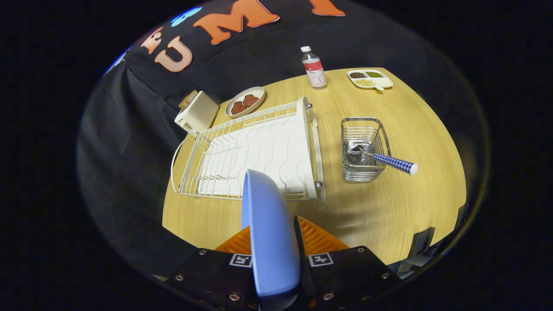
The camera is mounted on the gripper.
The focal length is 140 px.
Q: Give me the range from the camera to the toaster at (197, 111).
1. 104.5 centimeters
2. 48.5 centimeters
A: 2.
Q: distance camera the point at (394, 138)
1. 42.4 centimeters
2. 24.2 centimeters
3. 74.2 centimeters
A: 2.
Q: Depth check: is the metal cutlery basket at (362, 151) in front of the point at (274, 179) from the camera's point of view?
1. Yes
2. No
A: 1.
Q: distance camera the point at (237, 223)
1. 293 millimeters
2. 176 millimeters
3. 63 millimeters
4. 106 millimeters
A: 1.
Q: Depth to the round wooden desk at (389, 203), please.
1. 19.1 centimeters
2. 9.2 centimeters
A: 1.
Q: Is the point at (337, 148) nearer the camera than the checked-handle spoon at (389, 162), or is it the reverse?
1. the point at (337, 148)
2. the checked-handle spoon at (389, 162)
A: 2.
